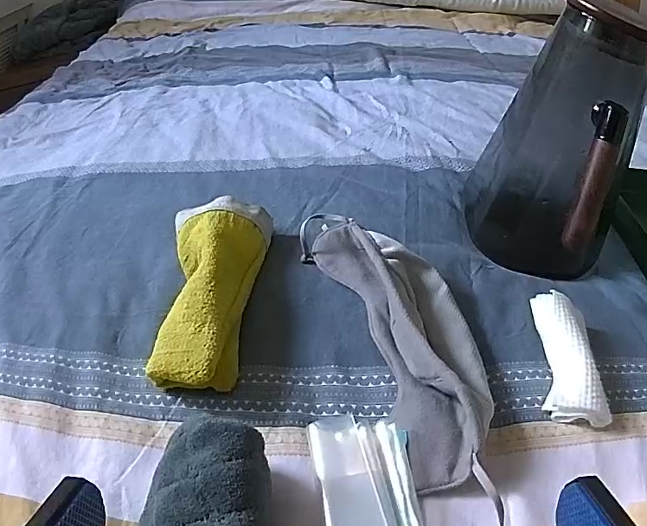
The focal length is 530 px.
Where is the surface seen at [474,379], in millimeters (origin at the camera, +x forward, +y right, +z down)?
(325, 97, 73)

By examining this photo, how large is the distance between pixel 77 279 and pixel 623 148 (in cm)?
46.1

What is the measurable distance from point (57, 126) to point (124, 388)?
0.591 metres

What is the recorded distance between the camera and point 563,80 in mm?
359

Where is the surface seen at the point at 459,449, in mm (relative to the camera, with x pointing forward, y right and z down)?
(301, 83, 111)

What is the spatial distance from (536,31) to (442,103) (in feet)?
2.446

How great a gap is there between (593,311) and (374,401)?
0.679 feet

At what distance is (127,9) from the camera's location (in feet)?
4.674

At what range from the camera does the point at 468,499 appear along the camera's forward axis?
0.276 meters

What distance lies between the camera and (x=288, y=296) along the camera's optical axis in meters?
0.416

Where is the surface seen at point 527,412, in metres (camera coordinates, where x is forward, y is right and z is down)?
(0.322, 0.134, 0.095)

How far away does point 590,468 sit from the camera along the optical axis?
28.5cm

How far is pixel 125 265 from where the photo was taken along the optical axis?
1.486 ft

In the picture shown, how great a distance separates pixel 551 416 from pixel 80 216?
481 mm

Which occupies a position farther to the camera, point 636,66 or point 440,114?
point 440,114

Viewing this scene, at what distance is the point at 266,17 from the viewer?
1.311 m

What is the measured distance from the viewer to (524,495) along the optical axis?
0.902 feet

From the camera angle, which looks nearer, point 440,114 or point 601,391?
point 601,391

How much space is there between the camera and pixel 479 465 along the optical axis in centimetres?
28.8

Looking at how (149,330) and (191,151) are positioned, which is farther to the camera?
(191,151)

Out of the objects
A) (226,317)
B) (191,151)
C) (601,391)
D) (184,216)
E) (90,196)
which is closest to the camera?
(601,391)

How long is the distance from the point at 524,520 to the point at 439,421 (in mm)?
82

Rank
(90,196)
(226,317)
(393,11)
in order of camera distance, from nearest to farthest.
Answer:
(226,317)
(90,196)
(393,11)
